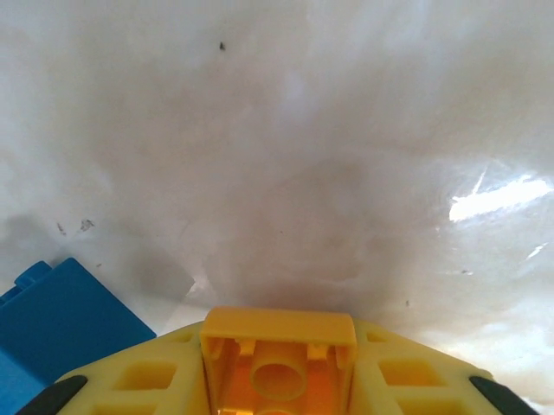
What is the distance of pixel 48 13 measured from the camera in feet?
0.25

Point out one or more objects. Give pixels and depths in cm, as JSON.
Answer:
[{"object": "orange brick", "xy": [277, 344], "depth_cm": 7.5}, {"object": "blue brick", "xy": [61, 322], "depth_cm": 9.2}]

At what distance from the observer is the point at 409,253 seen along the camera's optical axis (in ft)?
0.28

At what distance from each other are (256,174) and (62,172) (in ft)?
0.18

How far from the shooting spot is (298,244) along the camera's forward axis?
3.50 inches

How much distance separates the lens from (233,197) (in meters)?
0.09

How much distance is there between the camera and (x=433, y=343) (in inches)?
3.69

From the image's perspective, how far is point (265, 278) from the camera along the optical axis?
9.6cm

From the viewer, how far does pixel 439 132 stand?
0.07 meters

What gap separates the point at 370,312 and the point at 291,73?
6.5 centimetres

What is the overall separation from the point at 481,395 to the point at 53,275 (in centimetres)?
10.7

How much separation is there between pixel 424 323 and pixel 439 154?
47mm

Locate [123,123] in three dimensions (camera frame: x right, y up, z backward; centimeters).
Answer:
(-3.8, 2.2, -8.4)

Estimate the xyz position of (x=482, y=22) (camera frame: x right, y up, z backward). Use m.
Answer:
(0.038, 0.035, -0.062)

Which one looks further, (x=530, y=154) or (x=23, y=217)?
(x=23, y=217)

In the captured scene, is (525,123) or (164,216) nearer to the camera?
(525,123)

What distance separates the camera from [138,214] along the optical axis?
3.74 inches
